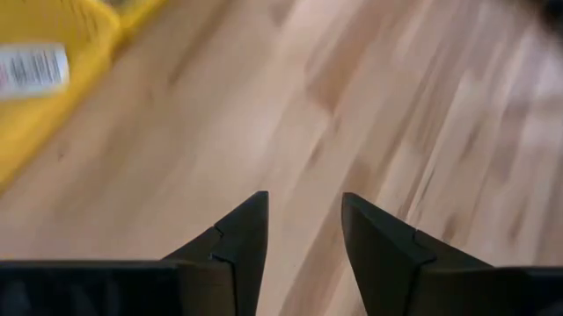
Input: How far away from the viewer does the yellow bin at column 75, row 30 sit? Reply in plain English.
Output: It's about 20.0 centimeters away.
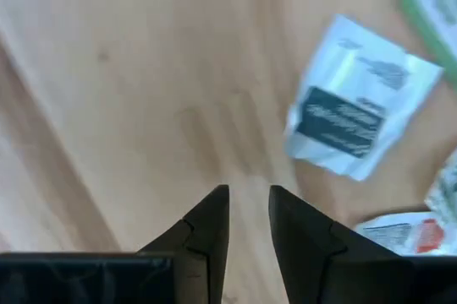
Input: How far away from the viewer does the green-white strip packet at column 456, row 38 sit? Reply in plain English.
Output: It's about 10.7 centimeters away.
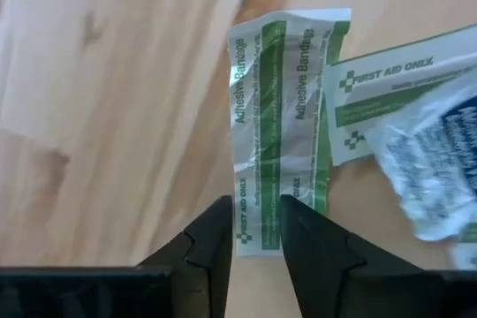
Input: How far away from the viewer does the long pale green-white packet at column 284, row 44 sit? Reply in plain English.
Output: It's about 8.7 centimeters away.
